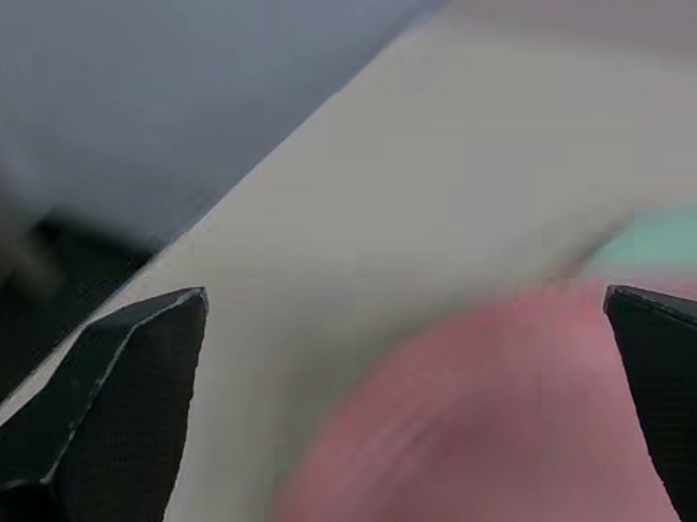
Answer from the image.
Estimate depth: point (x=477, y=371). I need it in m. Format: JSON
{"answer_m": 0.211}
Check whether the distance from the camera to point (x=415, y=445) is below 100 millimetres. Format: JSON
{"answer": false}
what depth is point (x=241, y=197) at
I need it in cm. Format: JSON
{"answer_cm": 32.3}
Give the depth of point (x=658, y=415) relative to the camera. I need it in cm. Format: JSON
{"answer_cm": 8.6}
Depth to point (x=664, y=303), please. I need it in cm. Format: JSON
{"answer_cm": 8.6}
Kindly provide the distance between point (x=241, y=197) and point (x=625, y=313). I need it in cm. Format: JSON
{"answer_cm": 25.5}
